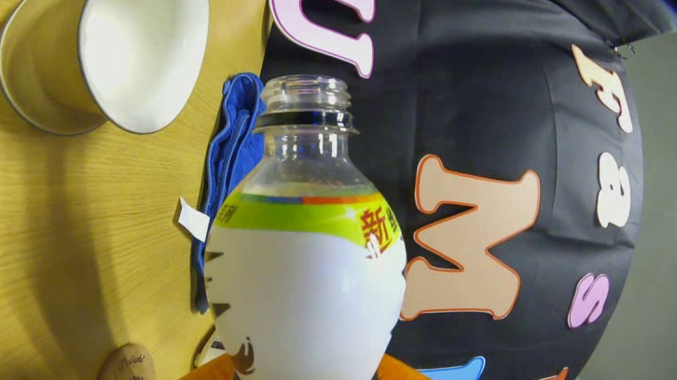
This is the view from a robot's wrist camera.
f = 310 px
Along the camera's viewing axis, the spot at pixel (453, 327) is 56.6 cm out.
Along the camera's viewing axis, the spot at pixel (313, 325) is 6.4 cm out.
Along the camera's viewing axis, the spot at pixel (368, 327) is 7.0 cm out.
